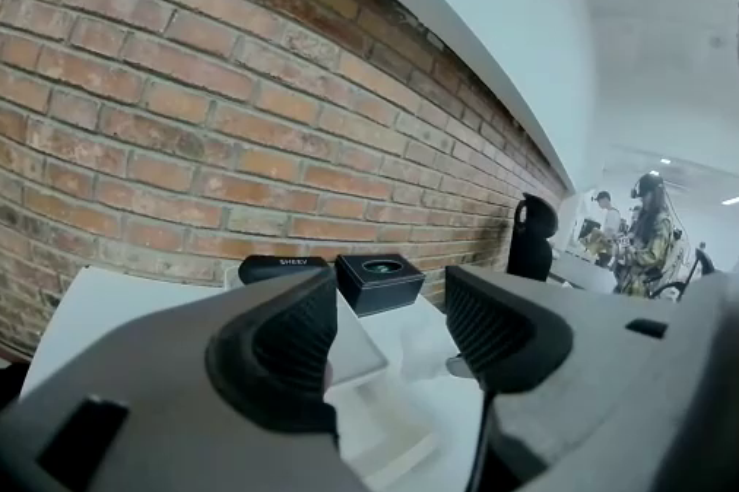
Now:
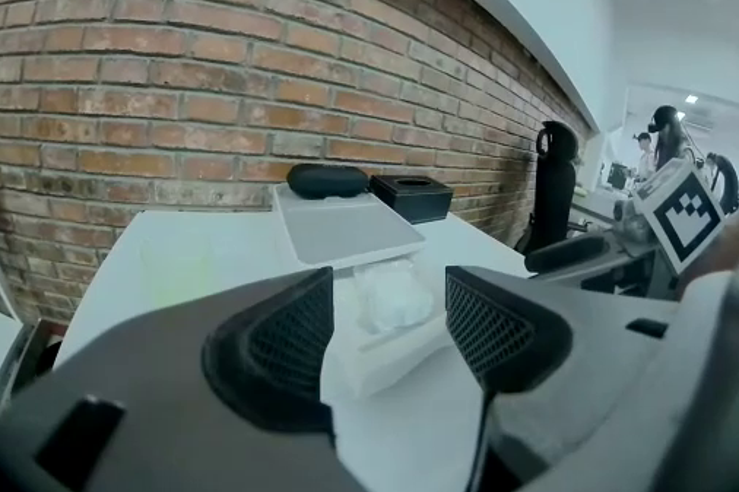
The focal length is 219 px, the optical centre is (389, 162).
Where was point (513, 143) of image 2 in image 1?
[491, 213]
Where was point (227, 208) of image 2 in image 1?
[174, 278]
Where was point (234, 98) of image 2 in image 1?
[189, 164]
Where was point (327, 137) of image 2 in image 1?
[292, 215]
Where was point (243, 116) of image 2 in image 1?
[197, 185]
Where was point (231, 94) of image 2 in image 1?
[186, 159]
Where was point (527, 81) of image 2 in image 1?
[512, 150]
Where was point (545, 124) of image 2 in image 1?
[525, 196]
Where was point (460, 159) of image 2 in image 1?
[436, 233]
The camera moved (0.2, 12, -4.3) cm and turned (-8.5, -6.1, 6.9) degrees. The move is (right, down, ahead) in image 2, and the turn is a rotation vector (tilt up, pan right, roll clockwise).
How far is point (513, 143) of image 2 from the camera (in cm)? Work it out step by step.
Match in image 1: (491, 213)
Lens distortion: too large to triangulate
Depth by eye ≈ 96.5 cm
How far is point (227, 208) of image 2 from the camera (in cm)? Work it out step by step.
Match in image 1: (174, 278)
Lens distortion: too large to triangulate
Depth by eye ≈ 40.5 cm
